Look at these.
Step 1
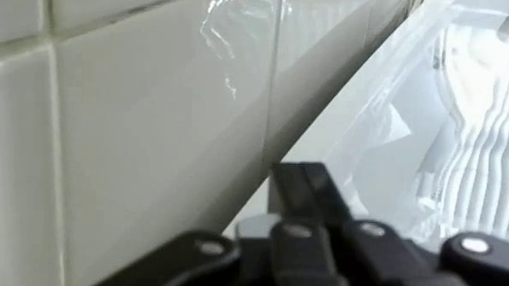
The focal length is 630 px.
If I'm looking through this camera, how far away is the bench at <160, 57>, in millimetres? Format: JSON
{"estimate_mm": 223}

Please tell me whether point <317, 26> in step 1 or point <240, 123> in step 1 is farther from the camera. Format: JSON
{"estimate": "point <317, 26> in step 1"}

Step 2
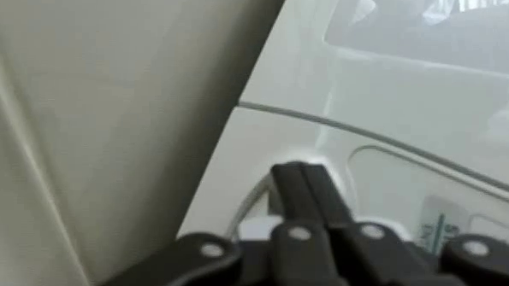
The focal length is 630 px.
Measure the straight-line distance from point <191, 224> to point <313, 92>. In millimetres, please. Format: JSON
{"estimate_mm": 58}

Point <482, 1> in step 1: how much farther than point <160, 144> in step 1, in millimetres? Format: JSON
{"estimate_mm": 350}

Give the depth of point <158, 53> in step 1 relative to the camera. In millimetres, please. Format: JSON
{"estimate_mm": 221}

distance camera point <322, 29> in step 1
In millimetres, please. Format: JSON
{"estimate_mm": 366}

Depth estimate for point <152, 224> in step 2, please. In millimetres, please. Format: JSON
{"estimate_mm": 208}

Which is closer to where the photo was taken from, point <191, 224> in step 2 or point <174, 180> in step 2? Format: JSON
{"estimate": "point <191, 224> in step 2"}

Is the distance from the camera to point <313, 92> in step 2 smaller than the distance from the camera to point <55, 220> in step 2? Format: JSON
{"estimate": false}

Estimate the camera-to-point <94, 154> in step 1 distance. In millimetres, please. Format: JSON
{"estimate_mm": 202}

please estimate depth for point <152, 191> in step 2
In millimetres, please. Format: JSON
{"estimate_mm": 203}

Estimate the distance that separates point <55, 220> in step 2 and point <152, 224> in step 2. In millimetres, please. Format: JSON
{"estimate_mm": 59}

